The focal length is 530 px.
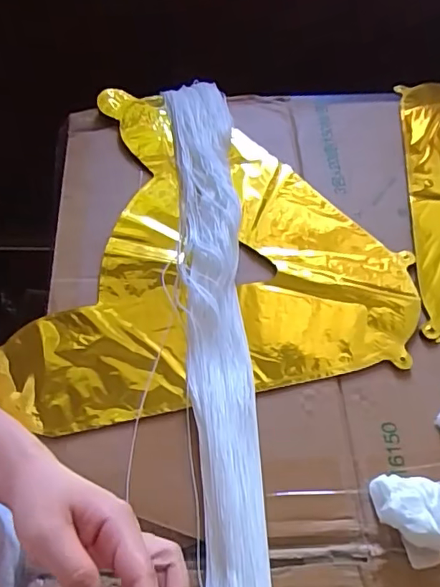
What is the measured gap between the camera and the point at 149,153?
575 mm

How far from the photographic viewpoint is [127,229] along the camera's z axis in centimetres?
52.0

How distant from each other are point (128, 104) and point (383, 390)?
41.7cm

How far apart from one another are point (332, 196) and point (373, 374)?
0.203m

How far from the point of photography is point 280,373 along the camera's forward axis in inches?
17.69

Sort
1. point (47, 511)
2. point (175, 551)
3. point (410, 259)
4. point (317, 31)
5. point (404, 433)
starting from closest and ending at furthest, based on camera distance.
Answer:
point (47, 511) < point (175, 551) < point (404, 433) < point (410, 259) < point (317, 31)

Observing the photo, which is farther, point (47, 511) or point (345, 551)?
point (345, 551)

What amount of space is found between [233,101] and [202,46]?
45.6cm

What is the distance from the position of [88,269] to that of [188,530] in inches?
9.74

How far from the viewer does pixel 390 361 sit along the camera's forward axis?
1.514 feet

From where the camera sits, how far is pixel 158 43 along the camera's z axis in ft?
3.322

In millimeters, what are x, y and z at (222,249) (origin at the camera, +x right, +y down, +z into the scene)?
(2, -39, 472)

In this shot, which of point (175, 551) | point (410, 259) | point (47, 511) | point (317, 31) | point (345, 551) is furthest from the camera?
point (317, 31)

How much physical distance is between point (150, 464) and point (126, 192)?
0.919ft

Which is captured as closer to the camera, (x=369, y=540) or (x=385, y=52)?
(x=369, y=540)

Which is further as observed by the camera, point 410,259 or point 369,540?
point 410,259

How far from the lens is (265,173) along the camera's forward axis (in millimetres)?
559

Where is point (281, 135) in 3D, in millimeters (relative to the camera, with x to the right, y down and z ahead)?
(68, -176, 599)

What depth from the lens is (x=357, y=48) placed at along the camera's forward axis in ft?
3.219

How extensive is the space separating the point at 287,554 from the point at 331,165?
0.382 metres

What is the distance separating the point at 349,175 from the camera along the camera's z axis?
0.573 metres

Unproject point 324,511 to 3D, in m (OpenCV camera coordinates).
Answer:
(0.077, 0.162, 0.400)

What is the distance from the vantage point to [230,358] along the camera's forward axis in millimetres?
439
